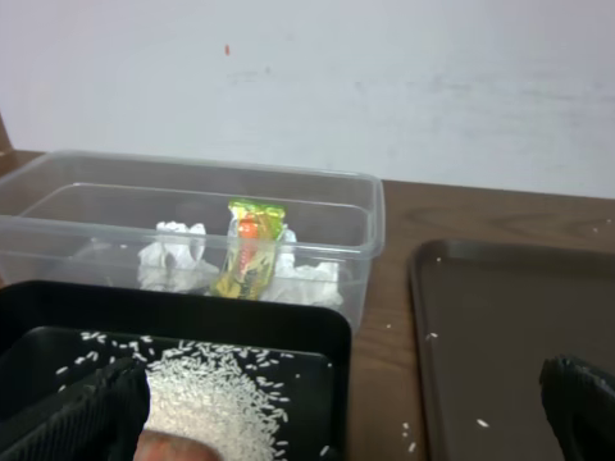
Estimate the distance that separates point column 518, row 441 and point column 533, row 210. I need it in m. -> Close to 0.366 m.
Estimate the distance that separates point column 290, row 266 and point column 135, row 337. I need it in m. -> Close to 0.147 m.
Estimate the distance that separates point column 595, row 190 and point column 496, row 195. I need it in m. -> Close to 0.149 m.
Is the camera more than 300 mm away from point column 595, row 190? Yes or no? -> Yes
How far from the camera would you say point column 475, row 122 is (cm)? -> 55.5 cm from the camera.
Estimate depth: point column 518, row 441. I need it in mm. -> 267 mm.
